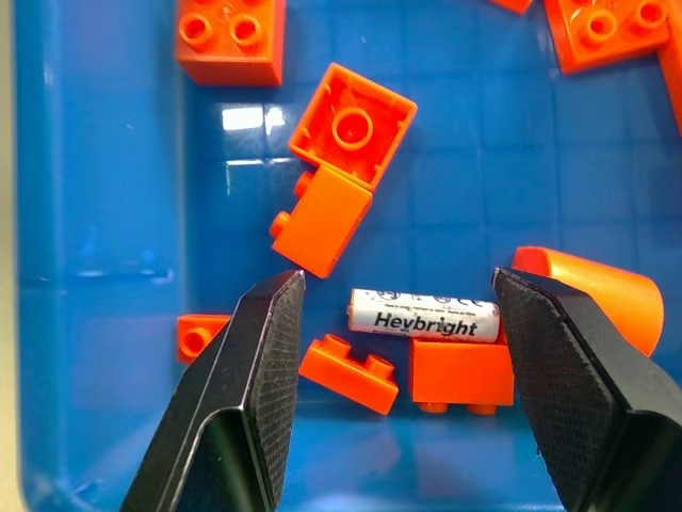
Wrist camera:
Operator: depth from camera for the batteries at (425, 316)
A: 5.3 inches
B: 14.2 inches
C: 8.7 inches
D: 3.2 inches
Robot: A
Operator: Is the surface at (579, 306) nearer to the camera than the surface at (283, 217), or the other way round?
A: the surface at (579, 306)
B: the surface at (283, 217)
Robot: A
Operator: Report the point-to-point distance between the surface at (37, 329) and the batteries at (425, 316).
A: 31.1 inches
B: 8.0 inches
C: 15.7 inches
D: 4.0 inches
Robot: D
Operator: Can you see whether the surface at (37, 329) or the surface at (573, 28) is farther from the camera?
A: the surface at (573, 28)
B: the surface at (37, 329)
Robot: A
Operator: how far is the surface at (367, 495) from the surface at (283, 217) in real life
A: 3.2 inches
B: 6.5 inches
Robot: A
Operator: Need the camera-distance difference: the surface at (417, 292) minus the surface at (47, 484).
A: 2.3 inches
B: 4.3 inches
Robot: A
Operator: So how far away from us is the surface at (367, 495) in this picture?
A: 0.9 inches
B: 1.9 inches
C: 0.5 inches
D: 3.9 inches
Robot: D
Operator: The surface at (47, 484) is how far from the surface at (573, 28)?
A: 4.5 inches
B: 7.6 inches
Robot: B
